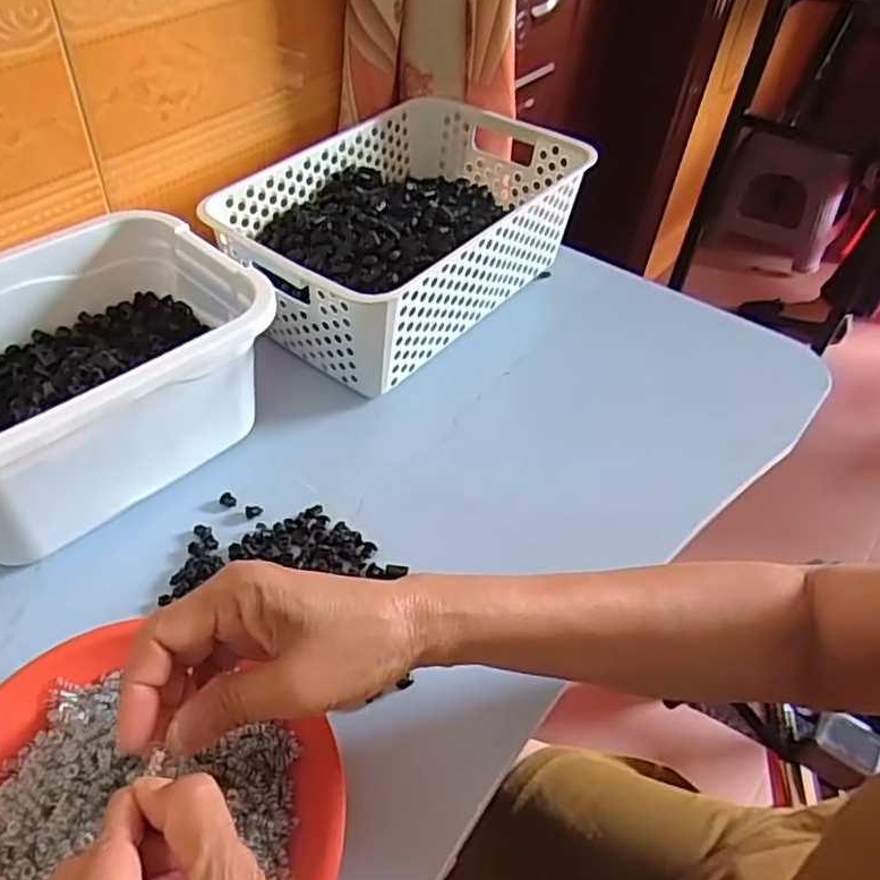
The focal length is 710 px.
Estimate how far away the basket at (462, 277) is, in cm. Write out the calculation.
Endpoints: (270, 338), (591, 145)
True span ≈ 33.9 cm
Span in the image = √((591 − 270)² + (338 − 145)²) = 375 px
Depth = focal length × true span / span in the image = 710 × 33.9 / 375 = 64.2 cm
